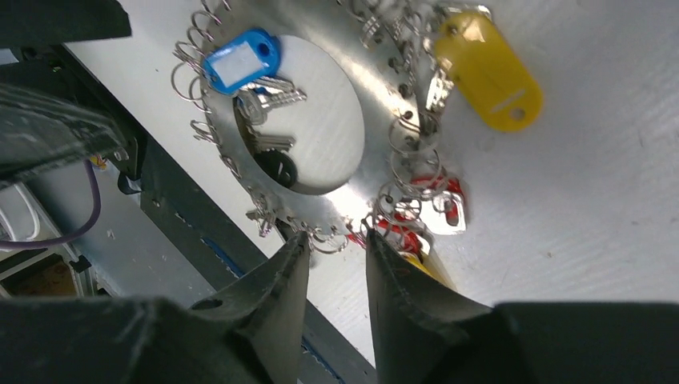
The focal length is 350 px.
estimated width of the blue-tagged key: 2.2 cm
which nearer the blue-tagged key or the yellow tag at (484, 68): The yellow tag
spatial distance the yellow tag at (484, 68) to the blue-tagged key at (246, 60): 11.7 cm
